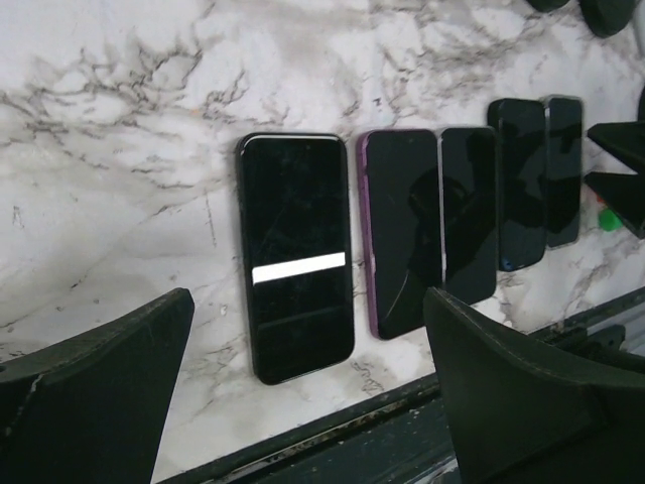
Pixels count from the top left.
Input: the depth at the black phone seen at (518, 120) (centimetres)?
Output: ~34.1 cm
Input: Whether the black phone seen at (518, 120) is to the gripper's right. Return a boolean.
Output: true
